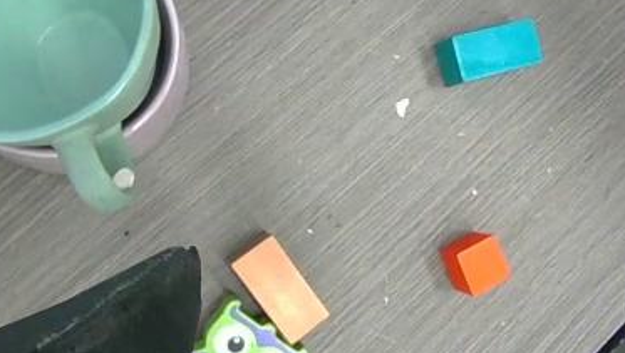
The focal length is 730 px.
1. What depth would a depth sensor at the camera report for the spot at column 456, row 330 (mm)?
399 millimetres
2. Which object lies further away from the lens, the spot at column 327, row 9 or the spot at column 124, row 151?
The spot at column 327, row 9
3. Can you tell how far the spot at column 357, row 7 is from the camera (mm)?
386 millimetres
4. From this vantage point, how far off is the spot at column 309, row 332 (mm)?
358 millimetres
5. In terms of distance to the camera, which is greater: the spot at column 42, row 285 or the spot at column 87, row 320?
The spot at column 42, row 285
